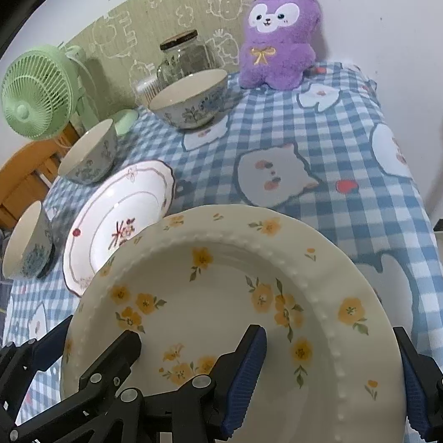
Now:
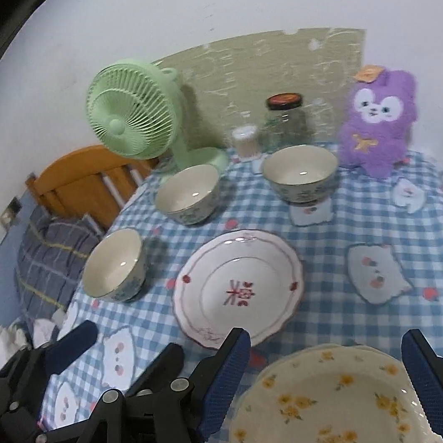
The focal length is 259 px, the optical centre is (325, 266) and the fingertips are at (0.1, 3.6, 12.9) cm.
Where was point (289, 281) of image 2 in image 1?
[162, 202]
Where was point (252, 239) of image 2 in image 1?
[135, 173]
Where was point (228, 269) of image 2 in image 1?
[116, 212]
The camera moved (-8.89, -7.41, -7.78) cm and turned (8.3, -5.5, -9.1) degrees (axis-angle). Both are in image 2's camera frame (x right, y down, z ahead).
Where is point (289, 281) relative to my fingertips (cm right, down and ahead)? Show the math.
In image 1: (162, 202)
Lens distortion: too large to triangulate
Estimated depth ≈ 31.7 cm
Right of the camera = (x - centre x) · depth / focal length = (289 - 325) · 31.7 / 259 = -4.4 cm
Down from the camera = (y - centre y) · depth / focal length = (281 - 266) · 31.7 / 259 = 1.8 cm
From the fingertips = (right, down, depth) - fingertips = (-4.4, 1.8, 31.7) - (0.1, 3.6, 12.9) = (-4.5, -1.8, 18.8) cm
Would the fingertips close on that exact spot? no
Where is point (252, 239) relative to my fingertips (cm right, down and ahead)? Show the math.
In image 1: (135, 173)
Lens distortion: too large to triangulate
Estimated depth ≈ 35.5 cm
Right of the camera ≈ -10.3 cm
Down from the camera ≈ -3.7 cm
From the fingertips = (right, down, depth) - fingertips = (-10.3, -3.7, 35.5) - (0.1, 3.6, 12.9) = (-10.4, -7.3, 22.6) cm
Would the fingertips close on that exact spot? no
